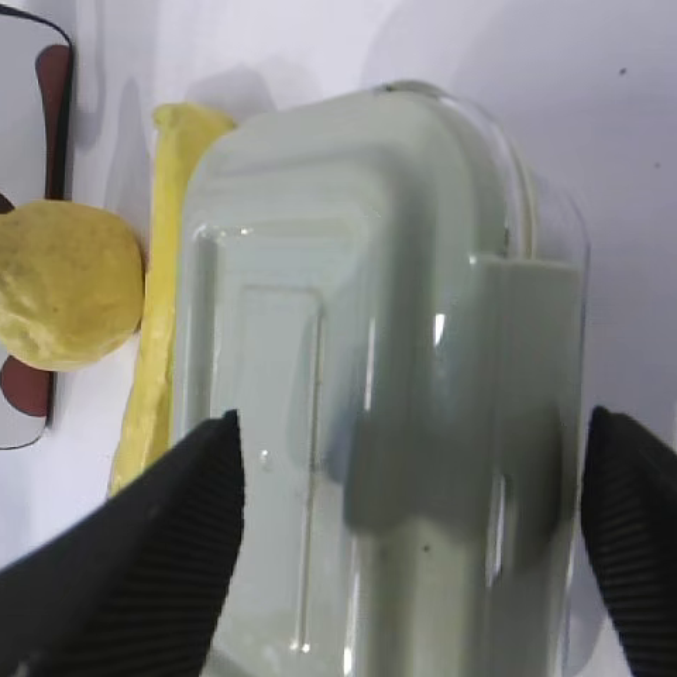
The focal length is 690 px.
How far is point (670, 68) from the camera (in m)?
0.14
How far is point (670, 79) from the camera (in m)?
0.14
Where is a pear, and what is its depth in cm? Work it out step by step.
Location: (51, 268)
Opposite edges: (52, 202), (52, 370)
Size in pixels = 370 - 202 = 168 px
True size ≈ 7.2 cm
Distance = focal length * true size / size in pixels = 690 * 7.2 / 168 = 29.6 cm
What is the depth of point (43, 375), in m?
0.40
